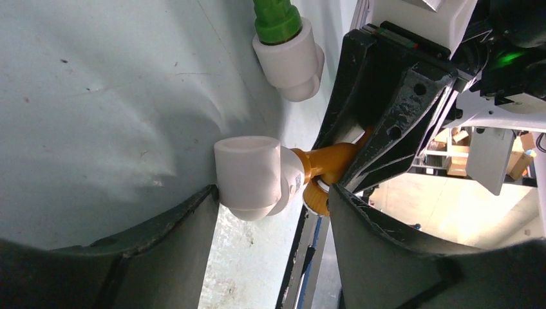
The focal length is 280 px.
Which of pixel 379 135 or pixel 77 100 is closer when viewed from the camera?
pixel 77 100

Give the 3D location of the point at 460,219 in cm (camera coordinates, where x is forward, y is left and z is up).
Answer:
(413.2, -279.2, -96.4)

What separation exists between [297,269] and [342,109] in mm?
195

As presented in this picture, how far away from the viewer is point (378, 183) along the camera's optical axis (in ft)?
0.751

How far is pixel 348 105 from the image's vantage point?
0.671 ft

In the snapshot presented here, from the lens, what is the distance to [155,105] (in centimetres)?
11.1

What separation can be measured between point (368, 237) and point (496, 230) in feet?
16.861

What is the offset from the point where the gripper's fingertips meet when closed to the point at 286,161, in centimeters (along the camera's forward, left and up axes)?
(1.1, -0.9, 1.4)

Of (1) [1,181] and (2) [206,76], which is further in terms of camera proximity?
(2) [206,76]

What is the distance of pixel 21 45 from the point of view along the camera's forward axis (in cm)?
7.1

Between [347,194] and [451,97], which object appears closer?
[347,194]

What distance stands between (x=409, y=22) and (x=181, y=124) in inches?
5.83

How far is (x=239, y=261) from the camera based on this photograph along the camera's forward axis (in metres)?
0.188

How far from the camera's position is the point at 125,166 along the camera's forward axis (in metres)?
0.102

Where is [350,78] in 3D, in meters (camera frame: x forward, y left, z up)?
(0.195, -0.054, 0.054)

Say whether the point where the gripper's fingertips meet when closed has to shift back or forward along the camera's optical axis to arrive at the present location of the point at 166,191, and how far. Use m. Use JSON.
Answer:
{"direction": "back", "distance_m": 0.028}

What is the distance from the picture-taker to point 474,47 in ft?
0.646

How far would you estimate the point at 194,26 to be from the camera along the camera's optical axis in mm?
128

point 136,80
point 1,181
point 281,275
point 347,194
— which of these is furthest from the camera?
point 281,275

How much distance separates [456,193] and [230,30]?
4.745m

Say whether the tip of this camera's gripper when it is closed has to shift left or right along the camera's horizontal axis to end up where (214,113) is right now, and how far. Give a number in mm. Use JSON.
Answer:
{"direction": "left", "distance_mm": 30}

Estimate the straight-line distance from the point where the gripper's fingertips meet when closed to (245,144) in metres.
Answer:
0.028

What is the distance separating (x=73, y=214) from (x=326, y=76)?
1.040 ft

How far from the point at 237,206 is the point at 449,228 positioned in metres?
5.084

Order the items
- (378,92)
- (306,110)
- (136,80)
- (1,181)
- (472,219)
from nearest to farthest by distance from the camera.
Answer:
1. (1,181)
2. (136,80)
3. (378,92)
4. (306,110)
5. (472,219)

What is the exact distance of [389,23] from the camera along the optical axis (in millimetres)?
180

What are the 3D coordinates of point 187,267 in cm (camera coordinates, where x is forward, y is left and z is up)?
(10.3, 3.2, -4.2)
